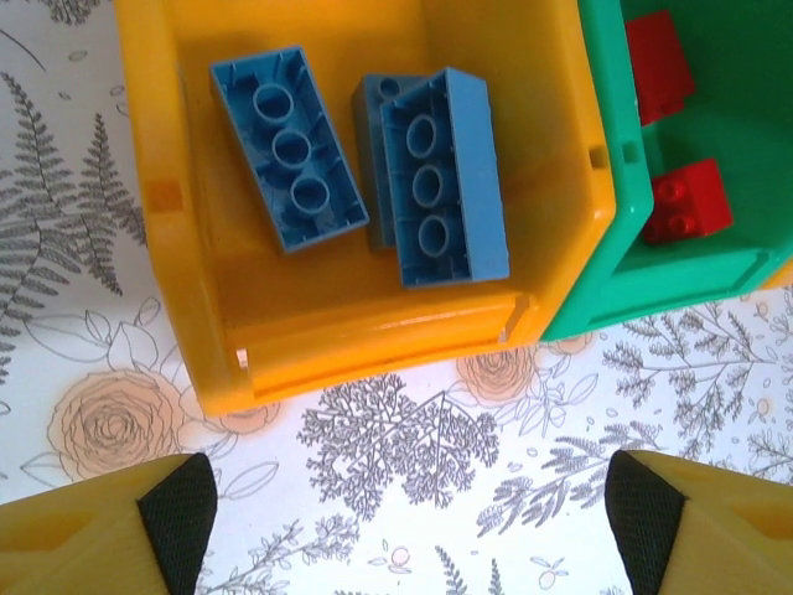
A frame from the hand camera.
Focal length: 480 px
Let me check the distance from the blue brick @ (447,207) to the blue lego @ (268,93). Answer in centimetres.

The distance is about 7.1 centimetres.

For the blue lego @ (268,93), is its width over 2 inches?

nope

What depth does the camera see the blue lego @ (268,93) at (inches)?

6.3 inches or so.

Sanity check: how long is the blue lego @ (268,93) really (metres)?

close to 0.064 metres

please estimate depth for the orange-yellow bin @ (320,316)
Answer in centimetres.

Around 14.9 centimetres.

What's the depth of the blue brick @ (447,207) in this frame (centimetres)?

About 15.6 centimetres from the camera.

